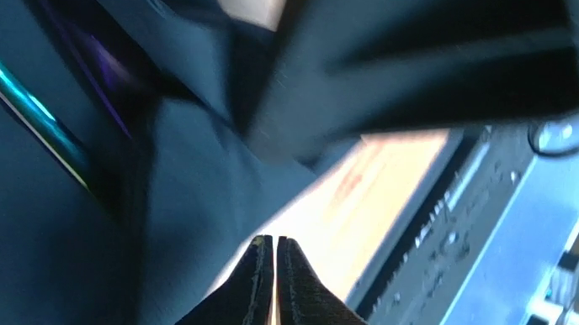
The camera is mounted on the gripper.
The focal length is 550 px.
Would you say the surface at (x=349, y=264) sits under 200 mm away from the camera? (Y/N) N.
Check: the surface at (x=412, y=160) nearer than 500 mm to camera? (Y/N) Y.
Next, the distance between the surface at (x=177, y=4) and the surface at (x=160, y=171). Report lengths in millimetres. Approximately 42 mm.
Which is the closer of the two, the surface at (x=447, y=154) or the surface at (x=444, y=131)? The surface at (x=444, y=131) is nearer the lens.
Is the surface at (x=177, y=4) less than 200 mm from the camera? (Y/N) Y.
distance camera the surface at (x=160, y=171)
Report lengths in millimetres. 141 mm.
